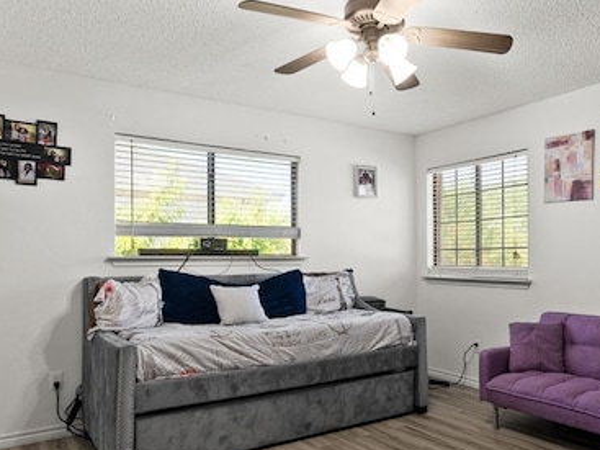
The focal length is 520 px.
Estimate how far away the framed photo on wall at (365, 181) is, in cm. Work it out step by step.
Edge pixels: (365, 165), (365, 198)
Actual size ≈ 33.2 cm
Size in pixels = 198 - 165 = 33 px
Depth = focal length · actual size / size in pixels = 520 · 33.2 / 33 = 523.2 cm
